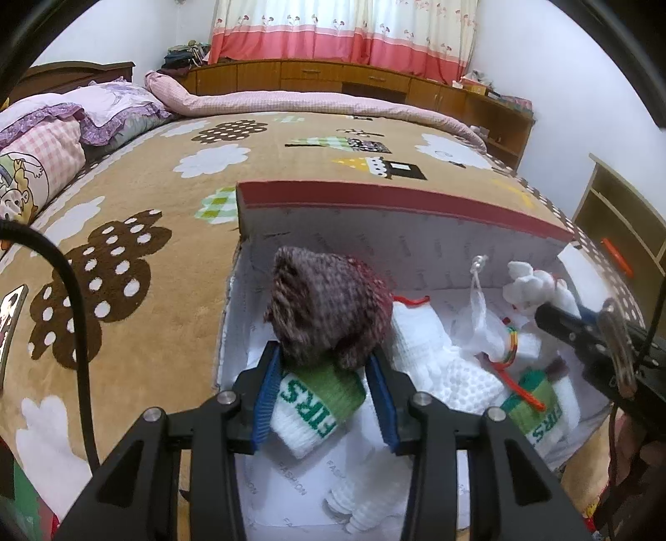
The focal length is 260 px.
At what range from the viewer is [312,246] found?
0.153 m

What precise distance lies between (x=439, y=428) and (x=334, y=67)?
2.403 m

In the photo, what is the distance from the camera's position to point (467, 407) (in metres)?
0.094

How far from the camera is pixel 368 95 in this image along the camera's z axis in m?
1.756

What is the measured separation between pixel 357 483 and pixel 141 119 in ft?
3.674

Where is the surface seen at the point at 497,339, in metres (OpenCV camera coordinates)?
(0.112, 0.035, 0.133)

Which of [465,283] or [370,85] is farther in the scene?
[370,85]

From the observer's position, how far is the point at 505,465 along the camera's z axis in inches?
1.57

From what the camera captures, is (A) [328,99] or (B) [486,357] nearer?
(B) [486,357]

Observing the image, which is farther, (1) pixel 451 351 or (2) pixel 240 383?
(1) pixel 451 351

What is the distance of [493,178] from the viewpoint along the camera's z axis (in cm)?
50.2

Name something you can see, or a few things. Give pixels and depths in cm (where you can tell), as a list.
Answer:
- green band (316, 400)
- white cardboard box (400, 233): 15.0 cm
- shelf (616, 225)
- brown blanket (145, 208): 29.7 cm
- wooden cabinet (333, 75): 161.6 cm

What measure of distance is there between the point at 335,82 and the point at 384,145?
177.9 centimetres

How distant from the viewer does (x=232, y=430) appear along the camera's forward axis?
0.203 feet

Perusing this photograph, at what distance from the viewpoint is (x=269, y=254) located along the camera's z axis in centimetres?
15.5

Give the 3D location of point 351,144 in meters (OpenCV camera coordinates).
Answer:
(0.068, -0.326, 0.524)

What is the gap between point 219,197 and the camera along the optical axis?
318mm

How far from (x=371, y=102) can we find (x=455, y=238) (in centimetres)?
108.5
